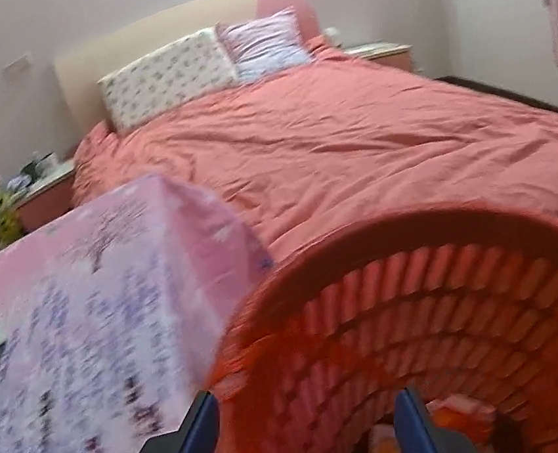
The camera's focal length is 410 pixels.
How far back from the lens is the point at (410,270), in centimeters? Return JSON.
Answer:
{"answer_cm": 31.0}
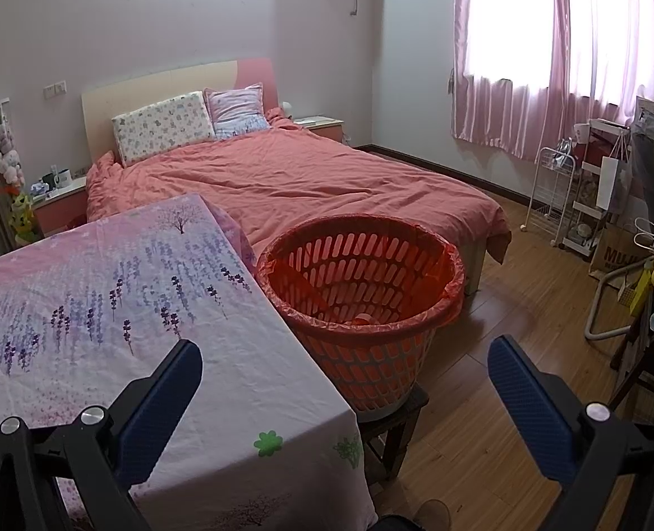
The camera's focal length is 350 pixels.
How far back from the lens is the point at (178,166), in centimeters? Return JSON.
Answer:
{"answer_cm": 177.4}
